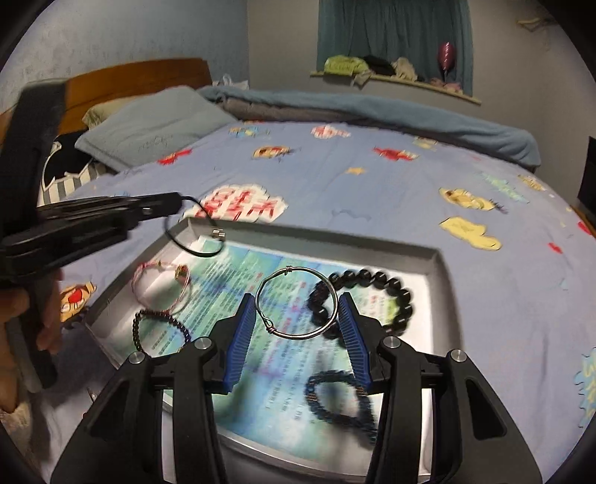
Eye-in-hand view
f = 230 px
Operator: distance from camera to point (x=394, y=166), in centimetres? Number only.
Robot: 47.4
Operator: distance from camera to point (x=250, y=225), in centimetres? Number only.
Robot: 24.4
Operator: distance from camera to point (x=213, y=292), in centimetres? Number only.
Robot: 20.9
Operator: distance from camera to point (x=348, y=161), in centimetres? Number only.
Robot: 50.9
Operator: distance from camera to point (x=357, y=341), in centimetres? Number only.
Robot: 8.2
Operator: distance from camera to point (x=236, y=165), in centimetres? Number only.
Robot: 51.2
